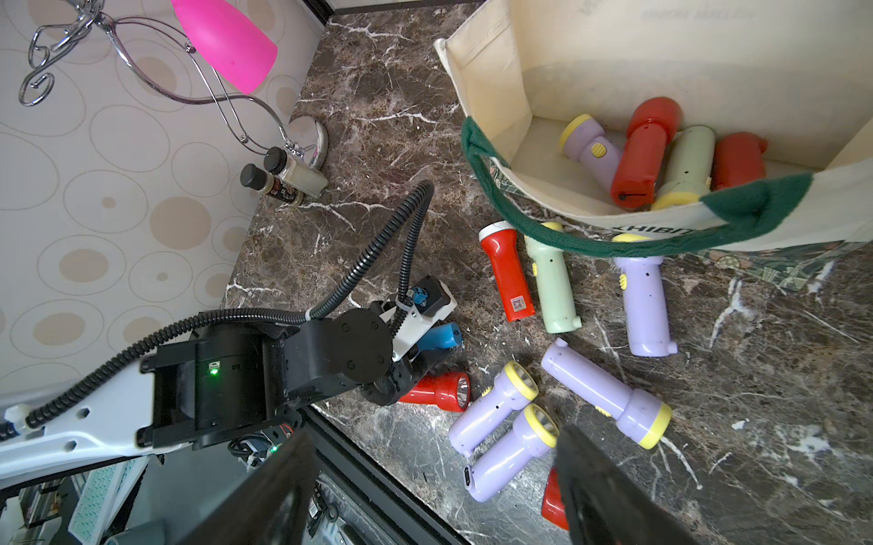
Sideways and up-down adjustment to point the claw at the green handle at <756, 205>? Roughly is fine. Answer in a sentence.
The horizontal and vertical correction to target the green handle at <756, 205> is 15 centimeters right and 5 centimeters up.
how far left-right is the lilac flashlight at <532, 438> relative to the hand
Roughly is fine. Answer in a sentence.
Lining my fingers up with the lilac flashlight at <532, 438> takes a sideways move of 10 centimeters right.
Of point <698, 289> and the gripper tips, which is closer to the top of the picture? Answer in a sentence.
Point <698, 289> is closer to the top edge than the gripper tips.
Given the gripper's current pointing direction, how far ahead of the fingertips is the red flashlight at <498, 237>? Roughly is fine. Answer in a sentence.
Along the gripper's pointing direction, the red flashlight at <498, 237> lies ahead of the fingertips by 30 centimeters.
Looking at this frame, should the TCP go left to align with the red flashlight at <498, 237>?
No.
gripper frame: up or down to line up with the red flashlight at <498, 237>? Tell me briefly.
It's down.
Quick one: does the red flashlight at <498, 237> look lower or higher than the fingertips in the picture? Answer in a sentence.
The red flashlight at <498, 237> is higher in the picture.
